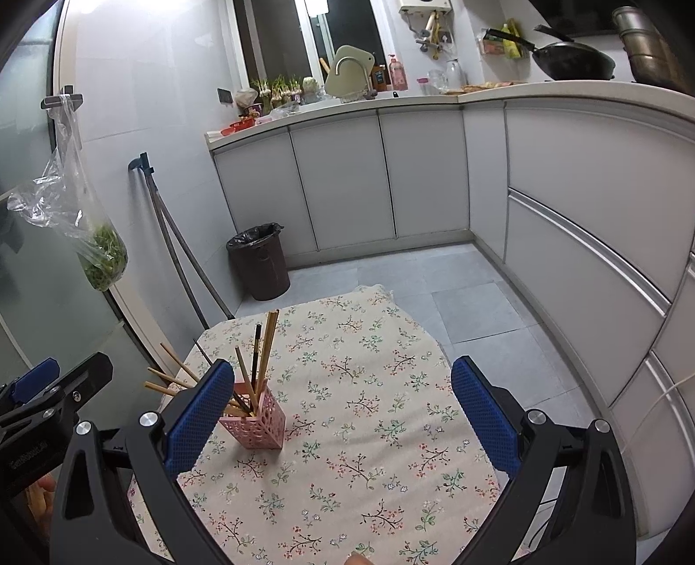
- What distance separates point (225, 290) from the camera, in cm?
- 115.5 cm from the camera.
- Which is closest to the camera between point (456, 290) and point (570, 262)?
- The closer one is point (570, 262).
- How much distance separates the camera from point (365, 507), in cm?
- I'd estimate 27.0 cm.
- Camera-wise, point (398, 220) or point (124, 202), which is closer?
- Closer: point (124, 202)
